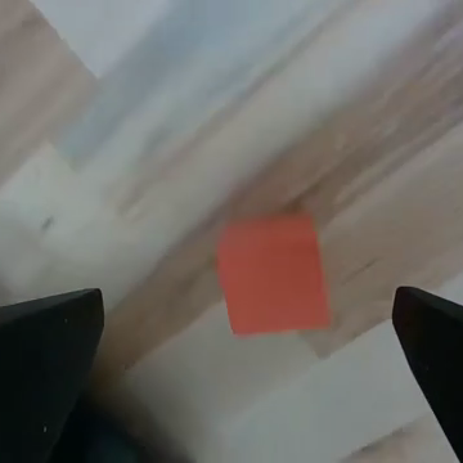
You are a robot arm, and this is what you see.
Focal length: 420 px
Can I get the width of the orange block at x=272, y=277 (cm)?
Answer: Around 3.0 centimeters, I'd say.
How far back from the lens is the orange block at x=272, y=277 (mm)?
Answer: Around 126 millimeters.
